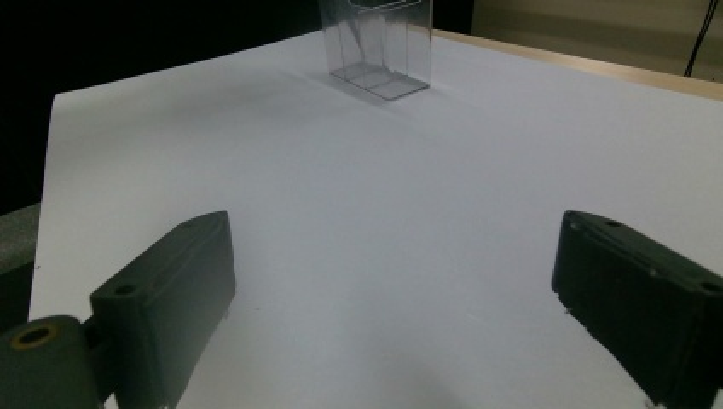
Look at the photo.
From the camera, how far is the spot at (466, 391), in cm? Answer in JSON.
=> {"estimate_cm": 14.4}
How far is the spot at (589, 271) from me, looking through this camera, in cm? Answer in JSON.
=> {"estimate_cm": 8.0}
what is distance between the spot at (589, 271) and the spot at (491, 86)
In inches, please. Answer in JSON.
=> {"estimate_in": 13.3}
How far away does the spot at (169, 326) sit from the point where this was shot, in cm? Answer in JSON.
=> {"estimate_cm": 6.6}
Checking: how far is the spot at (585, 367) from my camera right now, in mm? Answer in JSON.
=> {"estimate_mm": 147}
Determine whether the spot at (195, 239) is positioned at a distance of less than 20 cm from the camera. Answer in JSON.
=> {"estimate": true}
